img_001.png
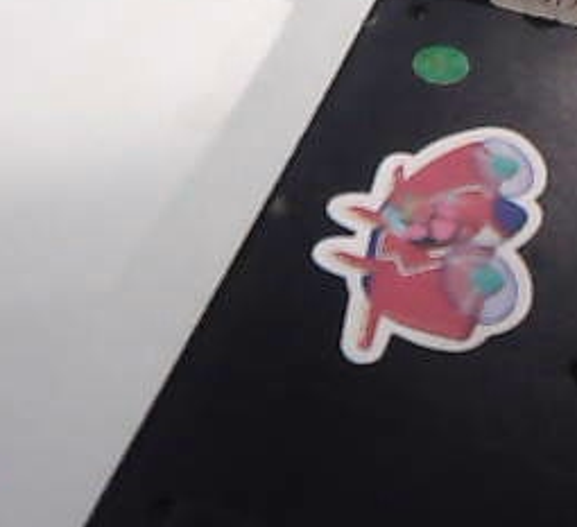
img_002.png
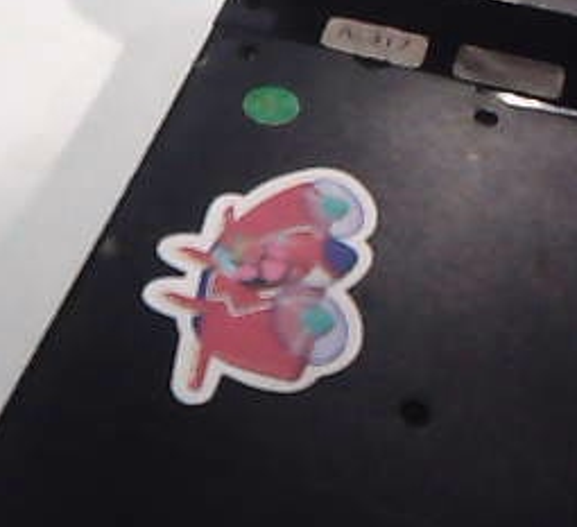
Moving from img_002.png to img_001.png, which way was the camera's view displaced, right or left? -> Left
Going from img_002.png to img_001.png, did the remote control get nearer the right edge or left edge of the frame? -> Right edge
